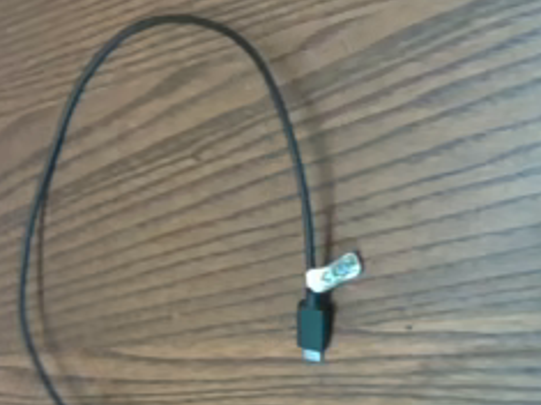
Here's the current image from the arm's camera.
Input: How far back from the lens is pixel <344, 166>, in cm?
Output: Roughly 29.7 cm from the viewpoint.
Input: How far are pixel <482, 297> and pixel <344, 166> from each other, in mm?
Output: About 75 mm.
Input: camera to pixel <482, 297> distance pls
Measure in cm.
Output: 26.9 cm.
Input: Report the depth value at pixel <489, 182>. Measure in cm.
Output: Pixel <489, 182> sits about 26.4 cm away.
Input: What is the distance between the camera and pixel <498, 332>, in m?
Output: About 0.266 m.
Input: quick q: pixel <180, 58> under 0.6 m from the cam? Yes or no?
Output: yes
